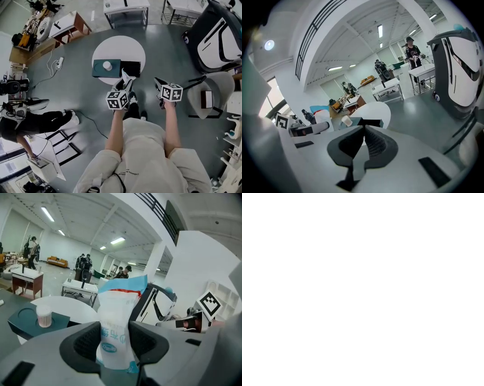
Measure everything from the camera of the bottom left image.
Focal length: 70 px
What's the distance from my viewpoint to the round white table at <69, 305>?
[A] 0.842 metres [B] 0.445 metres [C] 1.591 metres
B
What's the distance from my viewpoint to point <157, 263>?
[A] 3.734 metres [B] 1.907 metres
B
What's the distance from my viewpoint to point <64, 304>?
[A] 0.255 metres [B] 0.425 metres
B
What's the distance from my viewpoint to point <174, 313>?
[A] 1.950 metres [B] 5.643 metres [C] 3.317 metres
A
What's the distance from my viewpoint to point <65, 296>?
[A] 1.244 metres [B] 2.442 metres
A
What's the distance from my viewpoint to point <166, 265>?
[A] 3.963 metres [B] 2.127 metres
A
